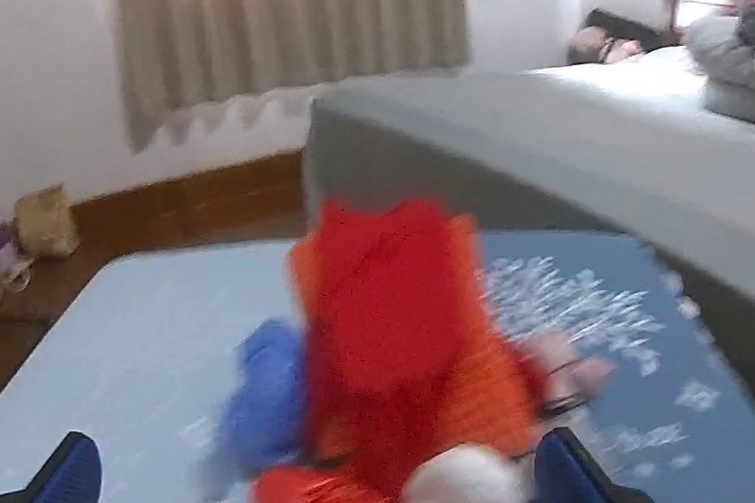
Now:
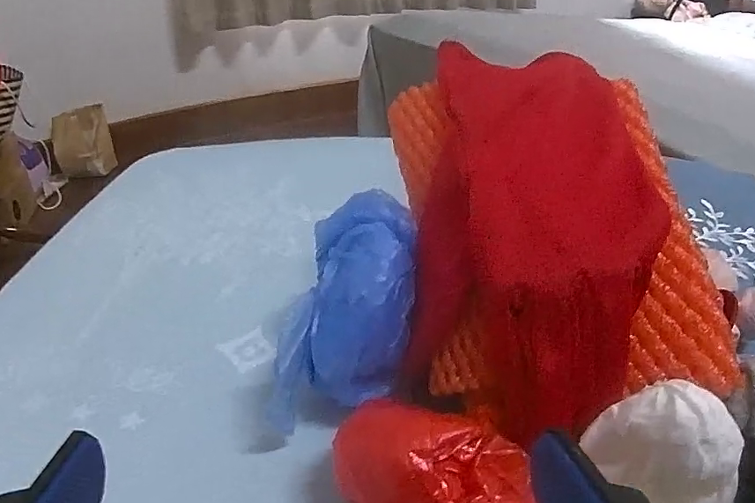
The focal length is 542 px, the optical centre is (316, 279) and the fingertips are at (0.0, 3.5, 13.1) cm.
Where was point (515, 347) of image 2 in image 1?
[362, 428]
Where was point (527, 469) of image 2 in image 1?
[379, 502]
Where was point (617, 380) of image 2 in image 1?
[427, 447]
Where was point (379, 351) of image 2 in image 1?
[283, 431]
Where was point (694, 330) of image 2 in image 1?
[490, 409]
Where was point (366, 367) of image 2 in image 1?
[275, 442]
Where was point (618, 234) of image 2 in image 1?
[426, 351]
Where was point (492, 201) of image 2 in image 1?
[341, 332]
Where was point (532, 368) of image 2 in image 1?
[371, 442]
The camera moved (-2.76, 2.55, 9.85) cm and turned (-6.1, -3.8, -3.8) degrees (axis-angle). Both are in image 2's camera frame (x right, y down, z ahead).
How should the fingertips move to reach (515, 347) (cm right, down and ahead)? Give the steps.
Match in image 1: (362, 428)
Lens distortion: too large to triangulate
Estimated depth ~ 15.9 cm
Right of the camera ~ 6.2 cm
Down from the camera ~ 2.1 cm
From the fingertips = (right, down, depth) - fingertips = (6.2, 2.1, 15.9) - (0.0, 3.5, 13.1) = (6.2, -1.4, 2.8) cm
Between the fingers? no
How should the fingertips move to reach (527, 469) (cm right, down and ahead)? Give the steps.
Match in image 1: (379, 502)
Lens distortion: too large to triangulate
Estimated depth ~ 14.4 cm
Right of the camera ~ 6.2 cm
Down from the camera ~ 5.6 cm
From the fingertips = (right, down, depth) - fingertips = (6.2, 5.6, 14.4) - (0.0, 3.5, 13.1) = (6.2, 2.1, 1.3) cm
Between the fingers? no
